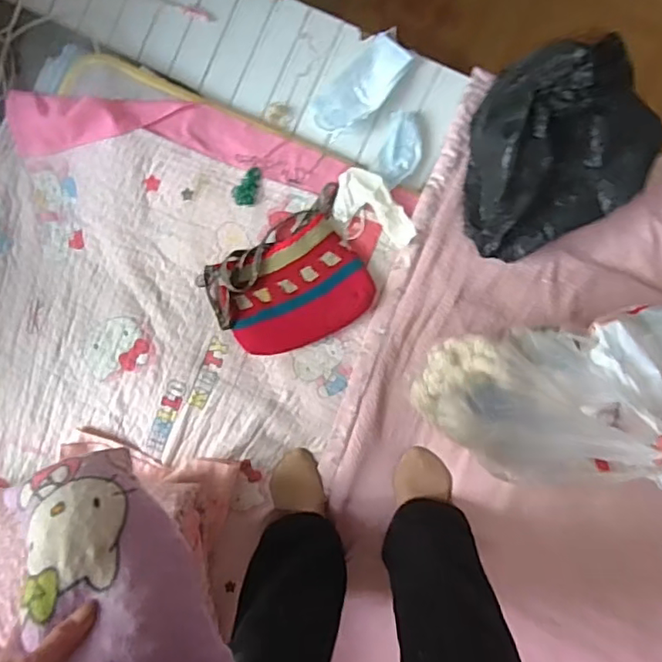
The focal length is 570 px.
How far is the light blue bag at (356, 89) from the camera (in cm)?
90.7
